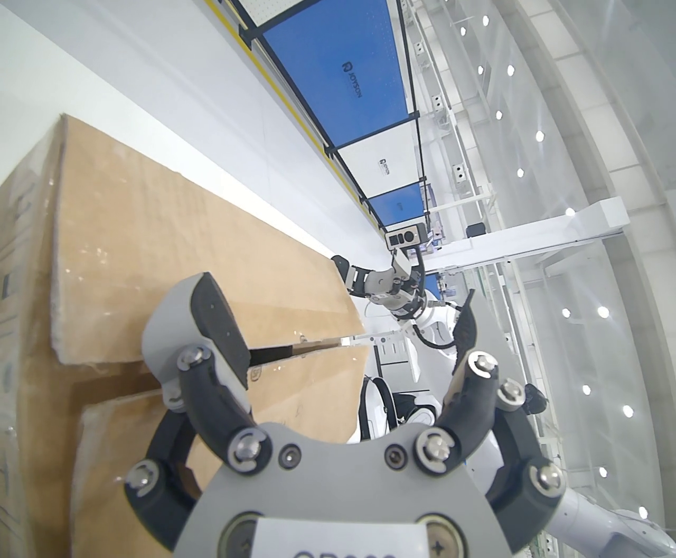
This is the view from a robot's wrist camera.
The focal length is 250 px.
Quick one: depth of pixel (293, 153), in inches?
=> 88.7 inches
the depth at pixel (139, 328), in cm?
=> 9.1 centimetres
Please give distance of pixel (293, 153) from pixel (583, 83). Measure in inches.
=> 219.1 inches
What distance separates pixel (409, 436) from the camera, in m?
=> 0.060 metres
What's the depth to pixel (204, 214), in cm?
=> 14.9 centimetres
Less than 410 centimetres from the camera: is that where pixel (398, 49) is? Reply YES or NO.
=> YES
